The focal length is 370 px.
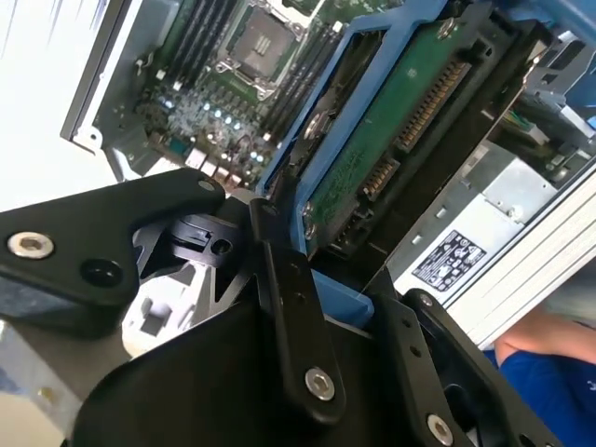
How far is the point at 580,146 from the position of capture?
13.76 inches

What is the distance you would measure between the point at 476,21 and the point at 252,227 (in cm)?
8.6

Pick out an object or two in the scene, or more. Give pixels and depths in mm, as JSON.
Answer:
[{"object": "disk", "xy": [391, 140], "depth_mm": 115}]

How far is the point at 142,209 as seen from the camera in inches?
3.47

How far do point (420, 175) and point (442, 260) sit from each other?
0.29 meters

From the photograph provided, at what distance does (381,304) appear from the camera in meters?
0.11

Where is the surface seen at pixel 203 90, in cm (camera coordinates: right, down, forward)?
(-11.0, -15.5, 43.6)

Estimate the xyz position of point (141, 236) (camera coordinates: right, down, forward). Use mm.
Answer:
(-38, 4, 90)

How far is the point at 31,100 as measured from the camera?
456mm

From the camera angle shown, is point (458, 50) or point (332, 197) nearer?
point (458, 50)

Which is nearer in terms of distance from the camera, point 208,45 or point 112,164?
point 112,164

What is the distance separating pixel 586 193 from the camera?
548mm

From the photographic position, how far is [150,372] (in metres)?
0.06

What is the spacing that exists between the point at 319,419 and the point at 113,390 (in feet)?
0.11

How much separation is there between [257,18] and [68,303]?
416 millimetres

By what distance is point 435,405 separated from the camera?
0.252 ft

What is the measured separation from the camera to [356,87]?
0.15 metres

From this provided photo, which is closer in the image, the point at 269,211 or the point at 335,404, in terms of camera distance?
the point at 335,404
